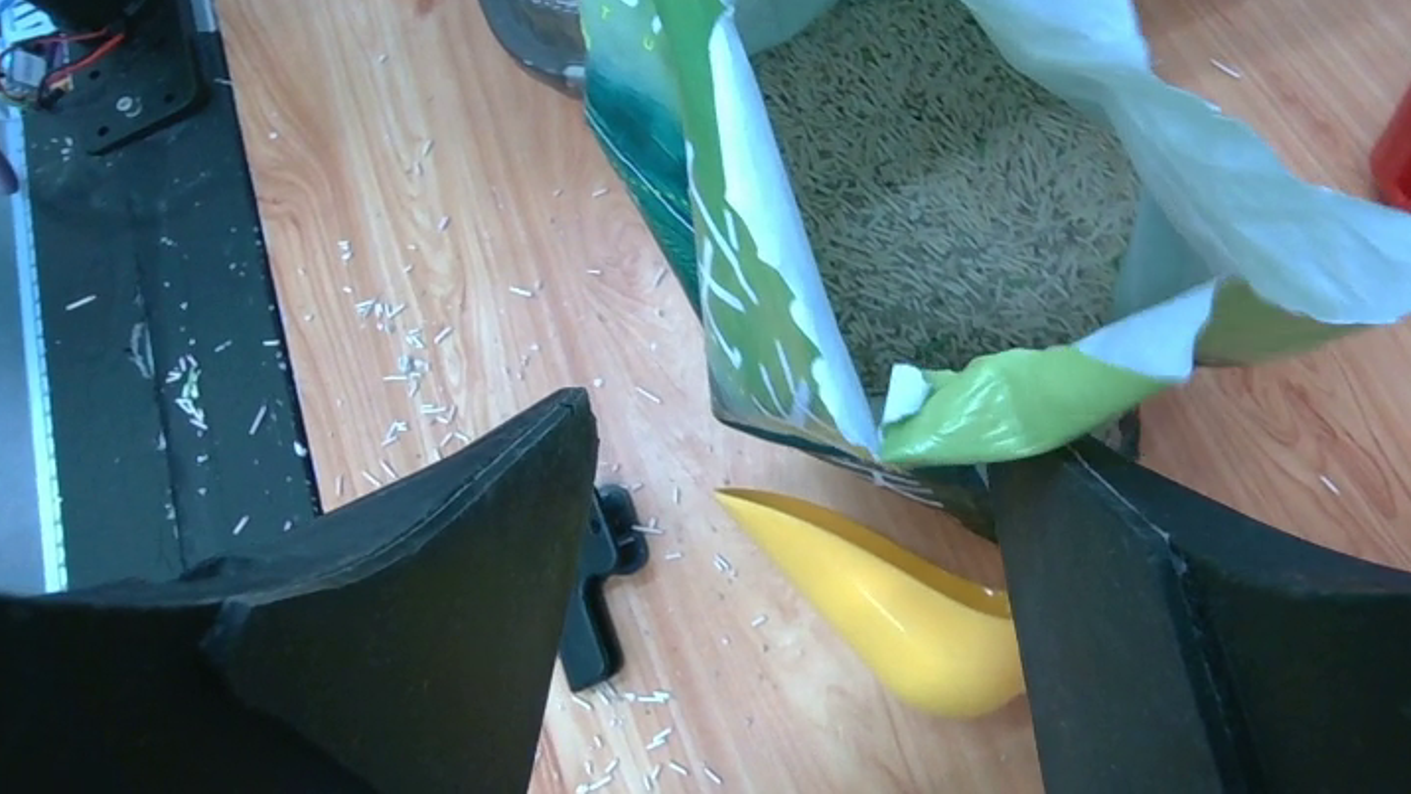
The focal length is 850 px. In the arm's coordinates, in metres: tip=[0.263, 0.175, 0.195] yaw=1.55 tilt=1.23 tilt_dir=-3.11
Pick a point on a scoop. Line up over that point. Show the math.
Scoop: at (867, 607)
Spot straight below the gripper: (832, 512)
Error right in the image ~ 0.011 m
Error up in the image ~ -0.030 m
Image right, in the arm's axes = (cos(yaw), sin(yaw)) = (cos(1.55), sin(1.55)) = (0.021, 1.000)
Image up, in the arm's axes = (-sin(yaw), cos(yaw)) = (-1.000, 0.021)
Move = error right * image right + error up * image up = 0.011 * (0.021, 1.000) + (-0.030) * (-1.000, 0.021) = (0.030, 0.010) m
Goal = tip + move = (0.263, 0.175) + (0.030, 0.010) = (0.293, 0.185) m
Length of the move = sqrt(0.030**2 + 0.010**2) = 0.032 m
Lined up already (within 0.02 m)? 0.032 >= 0.02, so no
